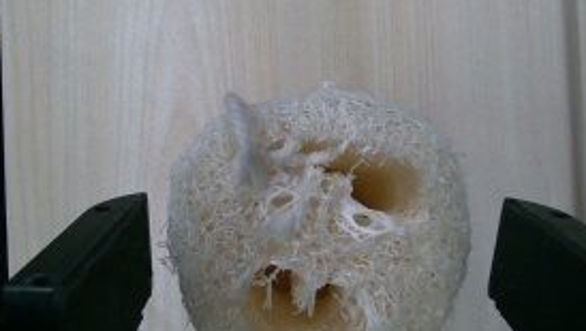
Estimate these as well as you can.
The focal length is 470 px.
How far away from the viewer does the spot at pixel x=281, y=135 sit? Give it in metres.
0.09 m

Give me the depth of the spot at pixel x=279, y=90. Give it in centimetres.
17 cm

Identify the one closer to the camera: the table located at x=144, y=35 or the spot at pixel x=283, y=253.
the spot at pixel x=283, y=253

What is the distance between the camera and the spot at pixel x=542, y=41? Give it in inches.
7 in

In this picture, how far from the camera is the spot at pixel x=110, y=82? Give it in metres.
0.17 m

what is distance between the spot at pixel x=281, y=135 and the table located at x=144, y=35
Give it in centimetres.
11 cm

